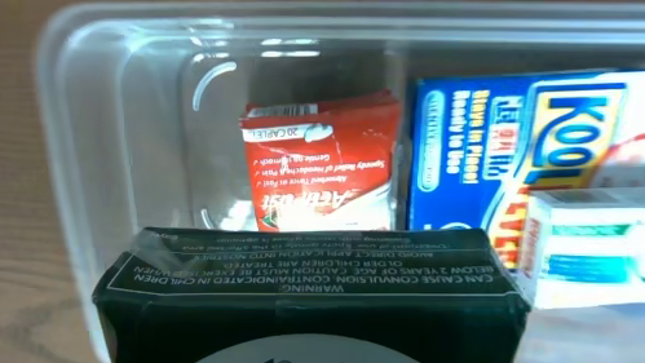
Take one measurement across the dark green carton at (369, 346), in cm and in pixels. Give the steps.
Physical span ≈ 5.9 cm
Endpoints: (109, 346), (516, 346)
Apparent span = 516 − 109 = 407 px
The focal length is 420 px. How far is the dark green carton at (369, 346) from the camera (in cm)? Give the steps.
Depth = focal length × physical span / apparent span = 420 × 5.9 / 407 = 6.1 cm
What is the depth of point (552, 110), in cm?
17.4
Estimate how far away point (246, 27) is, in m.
0.199
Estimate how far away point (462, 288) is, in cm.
6.1
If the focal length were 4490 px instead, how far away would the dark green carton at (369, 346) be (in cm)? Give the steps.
Depth = focal length × physical span / apparent span = 4490 × 5.9 / 407 = 65.1 cm
